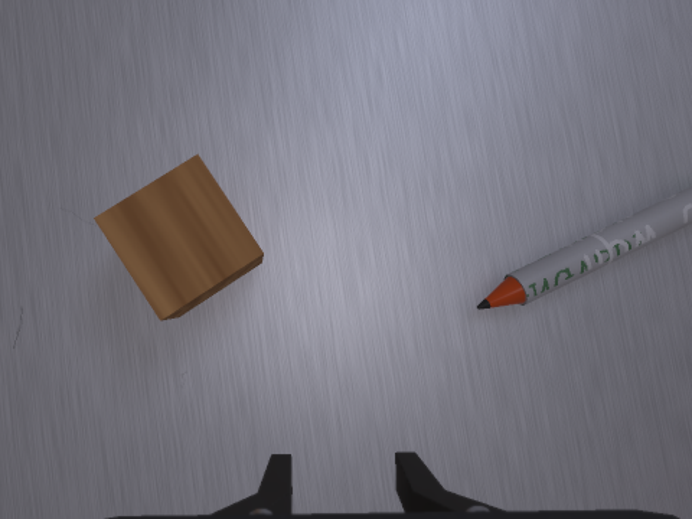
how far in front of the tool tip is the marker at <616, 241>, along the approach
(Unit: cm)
The forward offset of the marker at <616, 241> from the gripper's fingertips along the gripper's pointing direction is 7.3 cm.
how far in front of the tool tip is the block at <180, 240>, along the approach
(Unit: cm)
The forward offset of the block at <180, 240> from the gripper's fingertips along the gripper's pointing direction is 3.3 cm.
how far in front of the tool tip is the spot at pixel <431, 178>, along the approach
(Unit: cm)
The forward offset of the spot at pixel <431, 178> from the gripper's fingertips along the gripper's pointing direction is 8.4 cm.
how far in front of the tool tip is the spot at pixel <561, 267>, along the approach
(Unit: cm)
The forward offset of the spot at pixel <561, 267> from the gripper's fingertips along the gripper's pointing direction is 7.0 cm.
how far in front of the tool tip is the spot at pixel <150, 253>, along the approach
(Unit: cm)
The forward offset of the spot at pixel <150, 253> from the gripper's fingertips along the gripper's pointing direction is 3.2 cm.
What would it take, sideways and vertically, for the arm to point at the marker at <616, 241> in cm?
To face the marker at <616, 241> head-on, the hand should translate 11.4 cm right and 5.9 cm up.
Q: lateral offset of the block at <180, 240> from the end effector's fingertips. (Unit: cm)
Laterally, the block at <180, 240> lies away from the gripper tips by 4.9 cm left.
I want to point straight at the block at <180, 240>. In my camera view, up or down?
From the wrist cam's viewpoint, getting the tool on the block at <180, 240> means going up.
